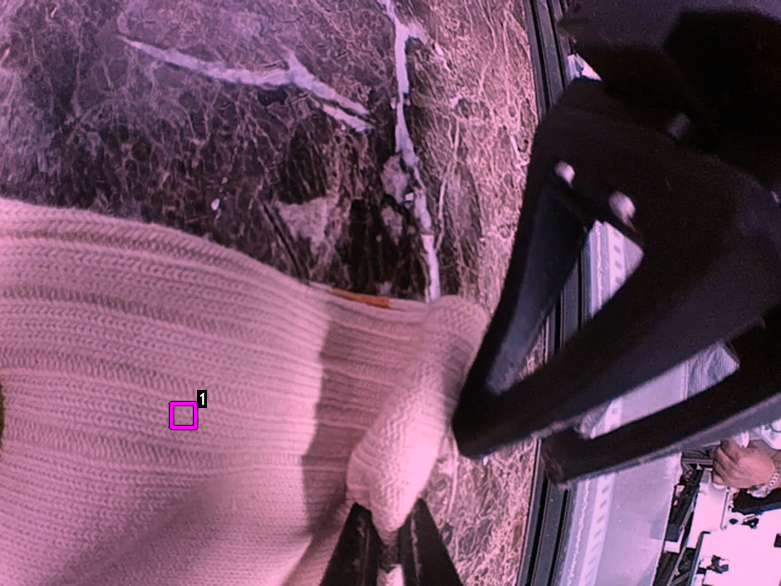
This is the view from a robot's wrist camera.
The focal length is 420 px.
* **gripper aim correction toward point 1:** Left: 36 millimeters and up: 39 millimeters.
